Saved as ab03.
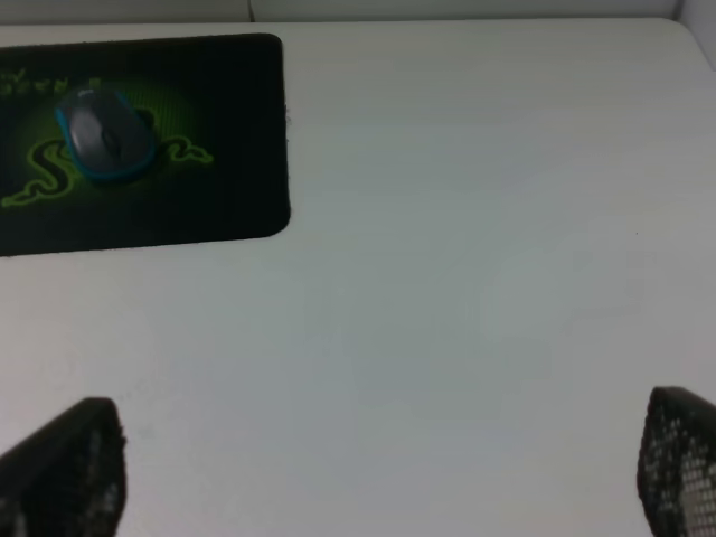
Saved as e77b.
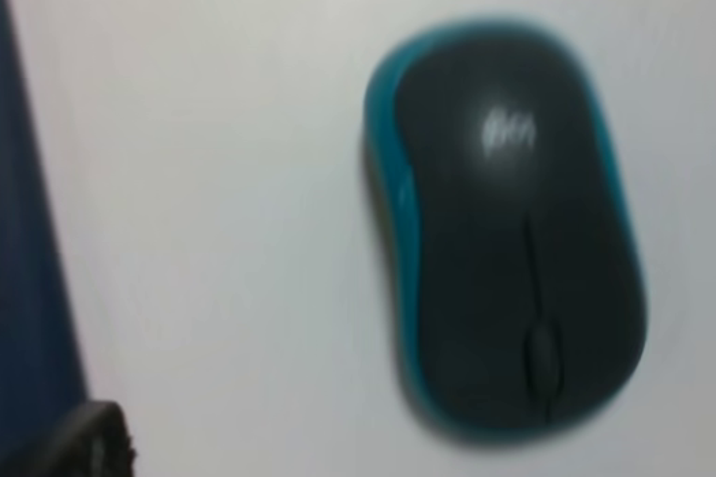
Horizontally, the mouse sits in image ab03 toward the left.
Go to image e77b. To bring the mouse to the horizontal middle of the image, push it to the left.
